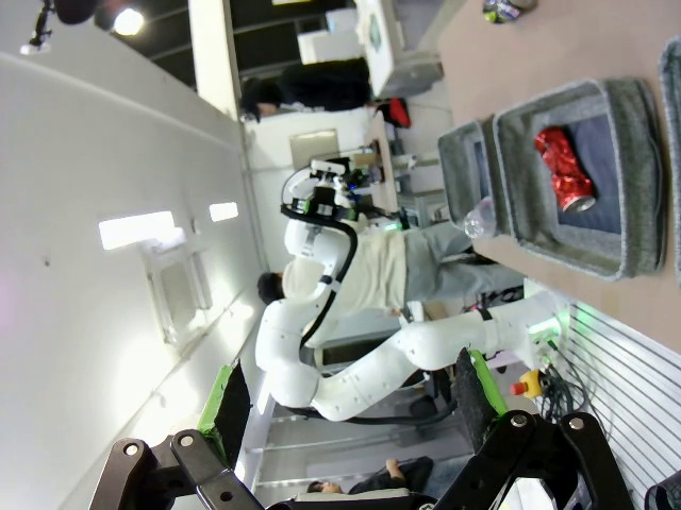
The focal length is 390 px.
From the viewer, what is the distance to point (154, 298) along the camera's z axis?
2.54 metres

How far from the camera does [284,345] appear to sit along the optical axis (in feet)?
3.07

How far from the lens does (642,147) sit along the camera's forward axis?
300 millimetres

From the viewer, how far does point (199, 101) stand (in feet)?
13.46

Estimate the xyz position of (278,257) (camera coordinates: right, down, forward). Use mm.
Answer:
(-971, -83, 6234)

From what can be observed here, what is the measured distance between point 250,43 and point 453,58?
18.977ft

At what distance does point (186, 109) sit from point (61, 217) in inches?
96.22

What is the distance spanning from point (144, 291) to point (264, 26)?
501.3cm

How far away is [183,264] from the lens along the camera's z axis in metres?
3.15

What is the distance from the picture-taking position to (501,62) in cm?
62.4

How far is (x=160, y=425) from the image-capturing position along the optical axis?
87.90 inches

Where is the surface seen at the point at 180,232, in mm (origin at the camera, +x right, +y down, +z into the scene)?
(-1354, -263, 3142)

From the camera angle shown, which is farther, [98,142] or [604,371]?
[98,142]

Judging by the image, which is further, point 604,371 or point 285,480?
point 285,480

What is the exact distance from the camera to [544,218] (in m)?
0.58

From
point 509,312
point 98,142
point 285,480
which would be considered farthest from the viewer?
point 285,480

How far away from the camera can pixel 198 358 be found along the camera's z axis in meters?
3.05

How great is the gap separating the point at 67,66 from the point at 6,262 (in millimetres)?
1306

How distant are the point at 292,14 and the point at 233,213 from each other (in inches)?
137.66

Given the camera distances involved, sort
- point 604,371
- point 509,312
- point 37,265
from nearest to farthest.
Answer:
point 604,371 < point 509,312 < point 37,265

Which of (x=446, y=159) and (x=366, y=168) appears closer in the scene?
(x=446, y=159)

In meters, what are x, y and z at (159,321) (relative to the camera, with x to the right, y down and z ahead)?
(-1.288, 0.422, 2.573)

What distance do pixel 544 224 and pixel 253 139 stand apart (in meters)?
6.02
